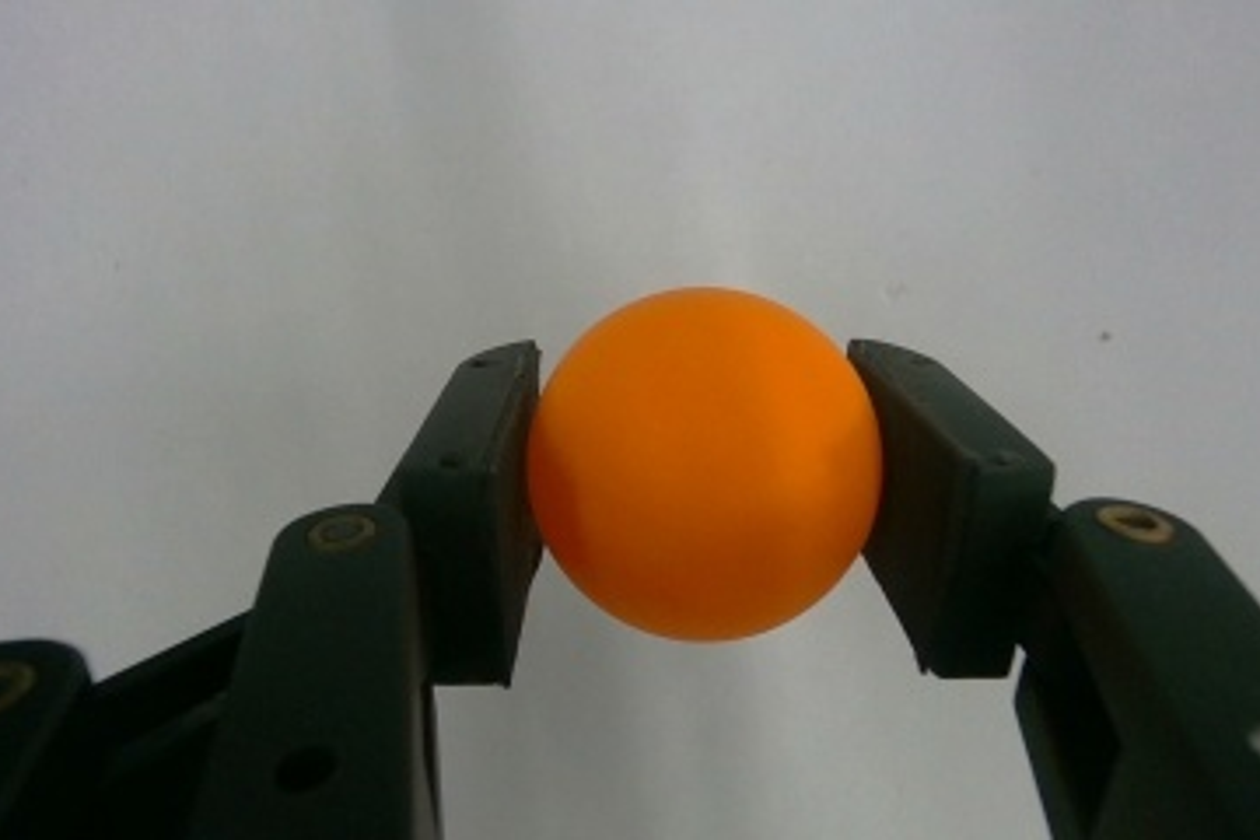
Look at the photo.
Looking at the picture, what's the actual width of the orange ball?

0.042 m

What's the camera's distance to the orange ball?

0.084 m

